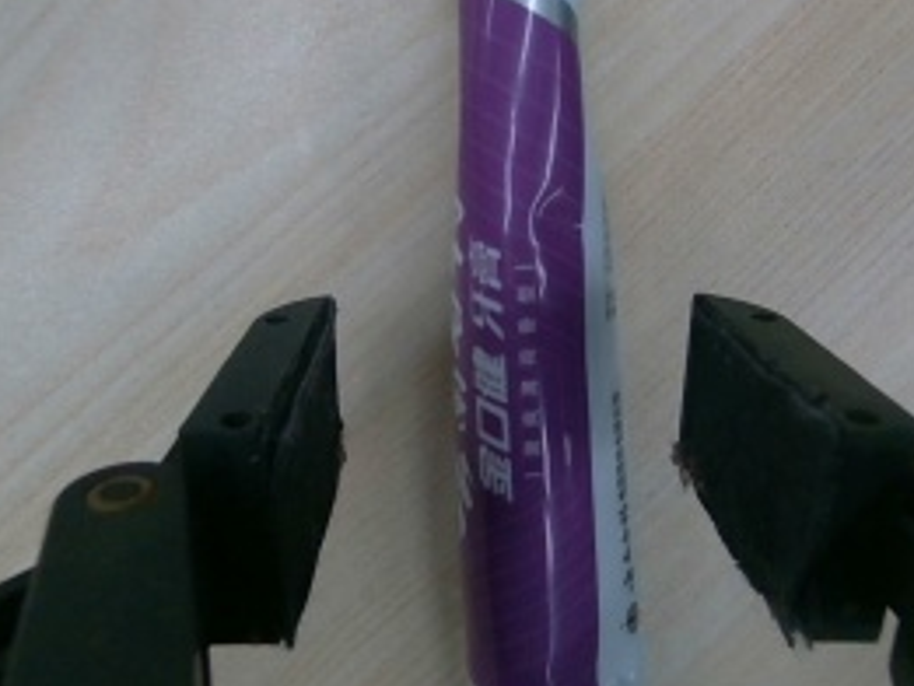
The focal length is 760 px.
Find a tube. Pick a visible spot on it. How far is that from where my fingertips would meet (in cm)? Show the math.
Where the fingertips would meet: pixel (515, 348), depth ~ 11.4 cm
Tube: pixel (541, 477), depth ~ 10.8 cm
Forward = object depth - fingertip depth = 10.8 - 11.4 = -0.6 cm
Right of the fingertips ~ 0.3 cm
Down from the fingertips ~ 1.8 cm
Distance = sqrt(forward**2 + right**2 + down**2) = sqrt((-0.6)**2 + 0.3**2 + 1.8**2) = 1.9 cm
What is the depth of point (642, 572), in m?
0.144
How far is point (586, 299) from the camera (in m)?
0.107
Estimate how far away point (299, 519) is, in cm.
7.9
